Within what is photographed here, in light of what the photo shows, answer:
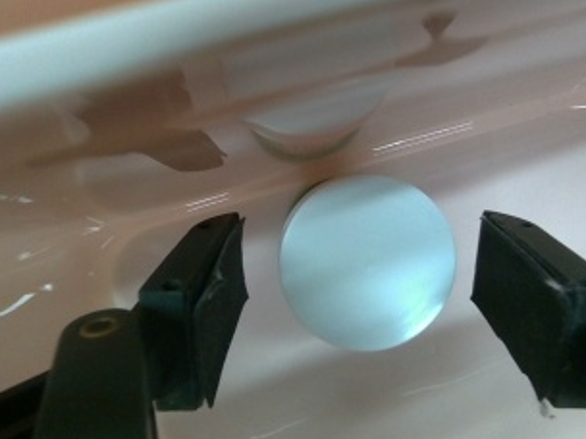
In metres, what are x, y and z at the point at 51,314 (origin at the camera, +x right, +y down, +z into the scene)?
(-0.083, 0.033, 0.149)

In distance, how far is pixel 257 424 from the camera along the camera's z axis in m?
0.151

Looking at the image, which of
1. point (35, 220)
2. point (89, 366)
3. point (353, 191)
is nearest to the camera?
point (89, 366)

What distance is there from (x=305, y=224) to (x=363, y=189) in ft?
0.049

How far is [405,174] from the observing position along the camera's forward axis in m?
0.145

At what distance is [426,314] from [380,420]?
0.257 ft

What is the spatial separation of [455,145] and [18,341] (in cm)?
16.8

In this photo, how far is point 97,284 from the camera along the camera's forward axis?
0.146 meters

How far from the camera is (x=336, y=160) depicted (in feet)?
0.471

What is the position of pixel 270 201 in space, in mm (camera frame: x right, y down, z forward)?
(-7, -6, 145)

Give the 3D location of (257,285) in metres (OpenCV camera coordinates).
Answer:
(-0.012, 0.023, 0.147)

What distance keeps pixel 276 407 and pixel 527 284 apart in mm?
105

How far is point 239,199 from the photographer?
0.474 feet

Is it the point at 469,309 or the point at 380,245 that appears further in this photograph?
the point at 469,309

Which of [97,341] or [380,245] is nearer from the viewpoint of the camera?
[97,341]

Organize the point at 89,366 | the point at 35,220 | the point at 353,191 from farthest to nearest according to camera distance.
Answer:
1. the point at 35,220
2. the point at 353,191
3. the point at 89,366

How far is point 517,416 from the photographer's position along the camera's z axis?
152 mm

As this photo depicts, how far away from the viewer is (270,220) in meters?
0.145

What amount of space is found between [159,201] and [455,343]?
0.384ft

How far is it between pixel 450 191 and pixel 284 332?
7.7cm

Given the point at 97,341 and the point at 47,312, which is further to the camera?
the point at 47,312

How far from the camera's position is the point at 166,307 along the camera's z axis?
0.230 ft

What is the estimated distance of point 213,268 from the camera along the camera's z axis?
0.082 metres
